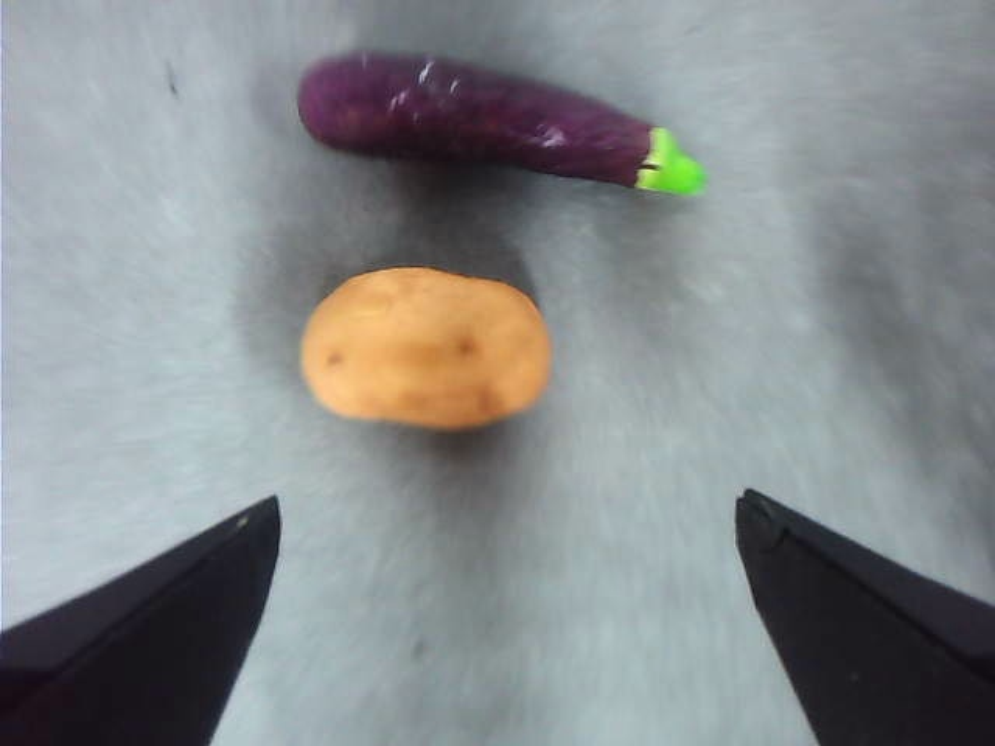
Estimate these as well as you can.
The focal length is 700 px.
Prompt: In this wrist-cam shot, is the purple eggplant @ (484, 123) right of the fingers?
[A] No [B] Yes
Response: A

Prompt: Current distance from fingertips to the orange-brown potato @ (428, 347)?
[A] 21.4 cm [B] 13.0 cm [C] 7.9 cm
Response: B

Prompt: how much further forward from the fingertips to the purple eggplant @ (484, 123)
[A] 10.2 cm [B] 19.5 cm [C] 5.4 cm
Response: B

